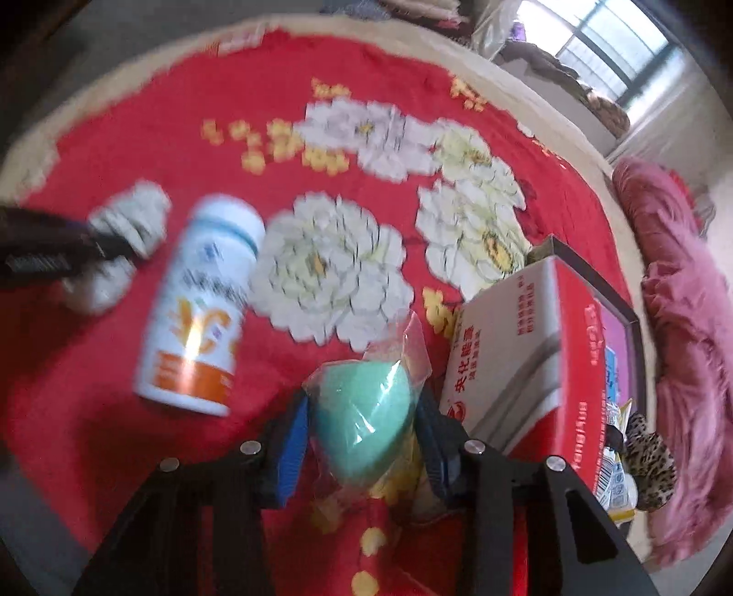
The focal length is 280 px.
farther from viewpoint the surface at (319,561) vs the surface at (266,491): surface at (319,561)
camera range to the surface at (265,360) (cm): 14
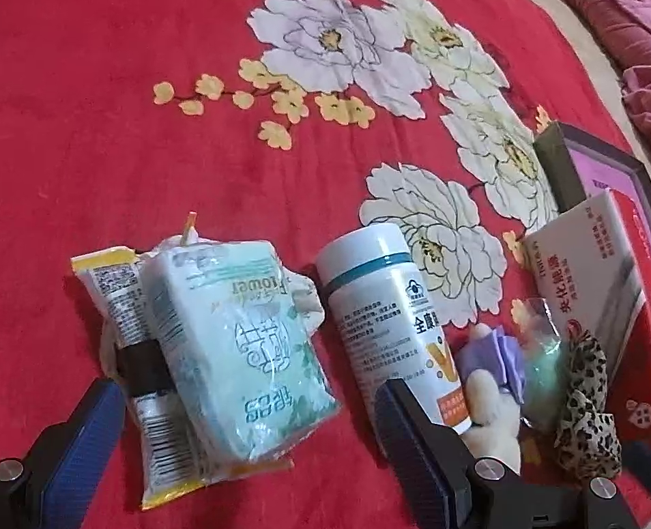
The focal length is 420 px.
farther from viewpoint the surface at (298,519) vs the surface at (437,170): surface at (437,170)
camera range to the surface at (388,411) (cm): 11
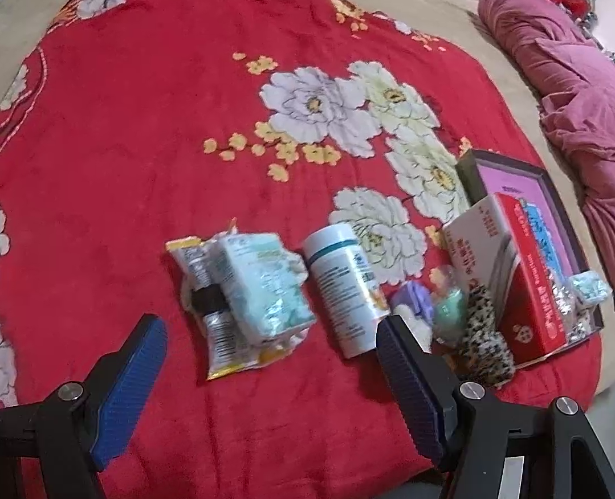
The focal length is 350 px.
farther from viewpoint the surface at (81,78) vs the surface at (475,136): surface at (475,136)
camera range to the surface at (540,302) (cm): 29
